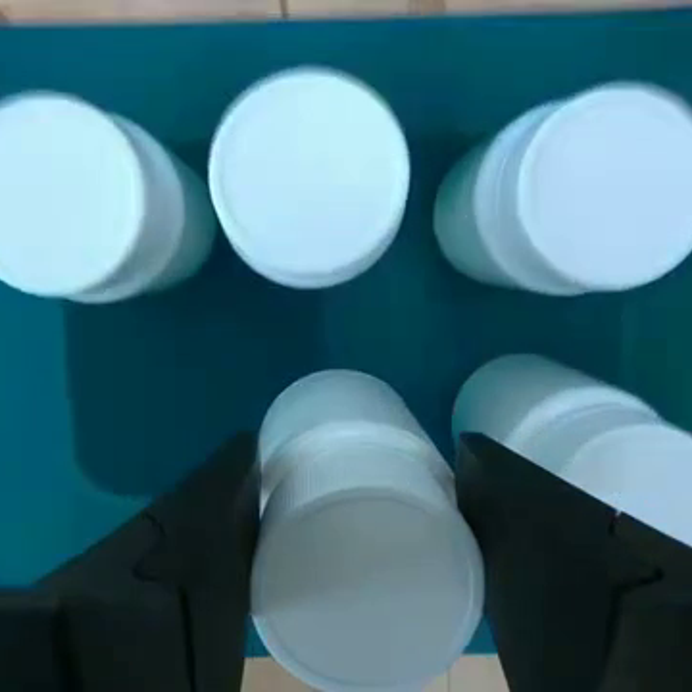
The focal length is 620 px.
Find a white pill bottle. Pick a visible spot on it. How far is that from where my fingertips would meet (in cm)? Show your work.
Where the fingertips would meet: at (360, 461), depth ≈ 11.0 cm
White pill bottle: at (356, 558), depth ≈ 9.1 cm
Forward = object depth - fingertip depth = 9.1 - 11.0 = -1.9 cm
Right of the fingertips ≈ -0.2 cm
Down from the fingertips ≈ 1.1 cm
Straight-line distance = √(forward² + right² + down²) = √((-1.9)² + (-0.2)² + 1.1²) = 2.2 cm
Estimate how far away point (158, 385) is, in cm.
18.8
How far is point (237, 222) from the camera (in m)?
0.110
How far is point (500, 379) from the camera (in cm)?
16.6
